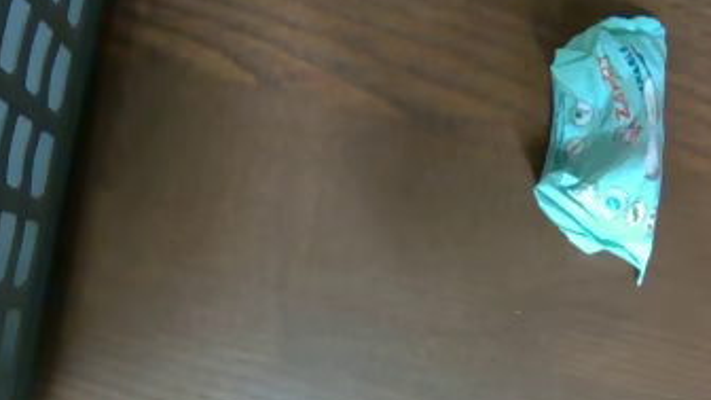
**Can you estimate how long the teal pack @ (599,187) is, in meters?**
Approx. 0.108 m.

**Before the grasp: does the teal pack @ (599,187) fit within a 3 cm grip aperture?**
Nope.

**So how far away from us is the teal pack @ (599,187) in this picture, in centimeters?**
Approx. 30.1 cm.

